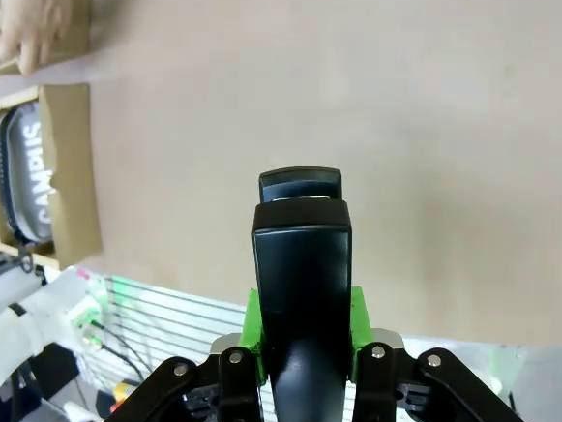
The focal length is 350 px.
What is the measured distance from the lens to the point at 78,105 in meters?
0.394

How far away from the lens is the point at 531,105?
0.256 m

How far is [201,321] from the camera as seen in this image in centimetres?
63.5

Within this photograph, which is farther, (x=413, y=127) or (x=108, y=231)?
(x=108, y=231)

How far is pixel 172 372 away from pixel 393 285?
29.3 centimetres

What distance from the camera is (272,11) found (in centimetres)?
31.2

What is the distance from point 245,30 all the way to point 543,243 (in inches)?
14.60

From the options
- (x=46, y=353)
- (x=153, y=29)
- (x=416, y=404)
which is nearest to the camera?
(x=416, y=404)

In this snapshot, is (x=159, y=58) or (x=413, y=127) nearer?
(x=413, y=127)

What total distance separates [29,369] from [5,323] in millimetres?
1798

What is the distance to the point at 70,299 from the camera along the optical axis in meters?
0.665

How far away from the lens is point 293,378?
0.381 feet

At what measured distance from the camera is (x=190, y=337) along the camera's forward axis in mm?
655

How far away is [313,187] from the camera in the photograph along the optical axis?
4.94 inches

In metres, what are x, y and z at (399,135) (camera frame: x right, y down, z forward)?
(0.109, -0.070, 0.307)

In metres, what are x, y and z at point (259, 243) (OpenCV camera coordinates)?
(-0.006, 0.010, 0.105)

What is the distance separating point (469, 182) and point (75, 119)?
1.519ft

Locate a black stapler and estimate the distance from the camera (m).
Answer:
(300, 266), 0.106 m
